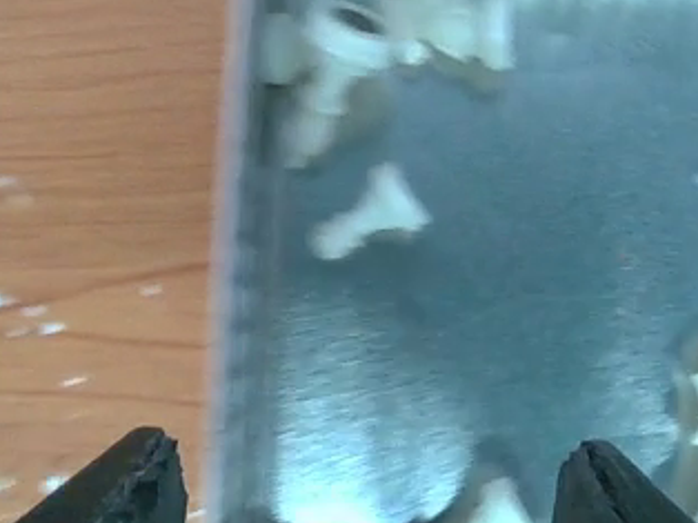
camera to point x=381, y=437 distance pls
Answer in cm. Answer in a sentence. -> The camera is separated from point x=381, y=437 by 19.1 centimeters.
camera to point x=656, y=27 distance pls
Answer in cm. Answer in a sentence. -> The camera is separated from point x=656, y=27 by 19.4 centimeters.
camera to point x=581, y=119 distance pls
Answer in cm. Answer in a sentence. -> The camera is separated from point x=581, y=119 by 19.4 centimeters.
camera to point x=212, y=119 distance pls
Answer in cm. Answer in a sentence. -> The camera is separated from point x=212, y=119 by 20.1 centimeters.
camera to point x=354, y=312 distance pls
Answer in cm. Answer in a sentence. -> The camera is separated from point x=354, y=312 by 19.3 centimeters.
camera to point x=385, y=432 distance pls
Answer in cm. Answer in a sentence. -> The camera is separated from point x=385, y=432 by 19.1 centimeters.
